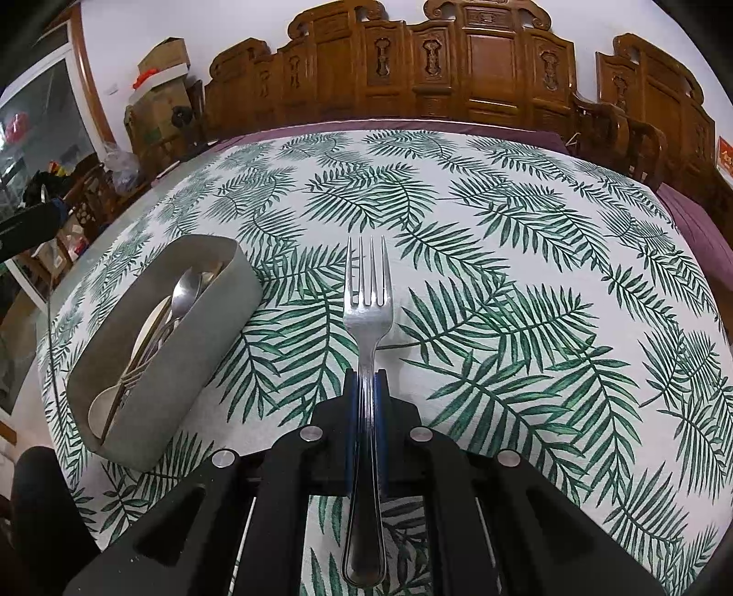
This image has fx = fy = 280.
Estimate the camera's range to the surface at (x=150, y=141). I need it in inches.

46.7 in

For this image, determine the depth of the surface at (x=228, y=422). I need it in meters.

0.168 m

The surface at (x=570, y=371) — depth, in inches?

6.0 in

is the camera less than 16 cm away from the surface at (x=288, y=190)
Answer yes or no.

no

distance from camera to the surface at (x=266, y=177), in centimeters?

44.2 cm

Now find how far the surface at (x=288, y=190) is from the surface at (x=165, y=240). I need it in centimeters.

22.3 cm

